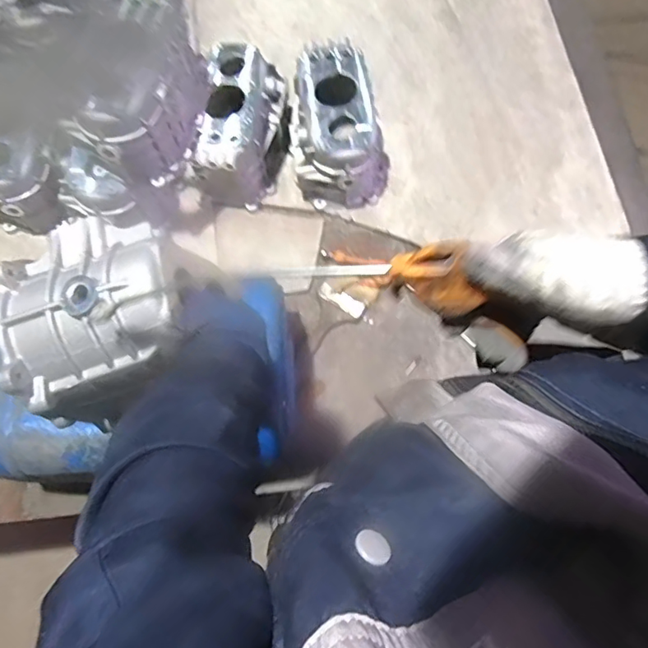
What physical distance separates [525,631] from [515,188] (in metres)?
1.028

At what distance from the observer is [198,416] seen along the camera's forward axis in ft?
1.159

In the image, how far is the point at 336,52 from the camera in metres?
0.994

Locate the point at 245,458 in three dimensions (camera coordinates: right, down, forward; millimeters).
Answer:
(-54, 92, 366)

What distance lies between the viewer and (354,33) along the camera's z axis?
1208mm

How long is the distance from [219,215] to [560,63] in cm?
81.3

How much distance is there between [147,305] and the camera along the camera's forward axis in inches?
18.08

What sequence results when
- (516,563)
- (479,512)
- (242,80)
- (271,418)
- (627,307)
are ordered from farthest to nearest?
1. (242,80)
2. (271,418)
3. (627,307)
4. (479,512)
5. (516,563)

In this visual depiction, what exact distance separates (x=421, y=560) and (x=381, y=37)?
1255 millimetres

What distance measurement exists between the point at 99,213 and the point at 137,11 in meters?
0.323

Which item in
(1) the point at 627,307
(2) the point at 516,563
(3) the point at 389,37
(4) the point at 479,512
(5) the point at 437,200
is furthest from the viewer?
(3) the point at 389,37

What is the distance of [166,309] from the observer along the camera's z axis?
465 mm

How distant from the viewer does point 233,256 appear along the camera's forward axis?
103.1 centimetres

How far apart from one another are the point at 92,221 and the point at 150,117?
1.165ft

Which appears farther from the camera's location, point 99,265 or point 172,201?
point 172,201

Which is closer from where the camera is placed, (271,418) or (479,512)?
(479,512)

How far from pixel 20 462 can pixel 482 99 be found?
1.069 m

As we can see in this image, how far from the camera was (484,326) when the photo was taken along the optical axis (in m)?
0.370

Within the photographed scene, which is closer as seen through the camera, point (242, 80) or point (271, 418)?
point (271, 418)

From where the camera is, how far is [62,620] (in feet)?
0.745

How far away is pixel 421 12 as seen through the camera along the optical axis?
4.048 feet

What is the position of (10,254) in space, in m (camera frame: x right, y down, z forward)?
(-0.604, -0.134, 1.031)

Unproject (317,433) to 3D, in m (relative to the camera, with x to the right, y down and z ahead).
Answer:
(-0.012, 0.190, 0.925)
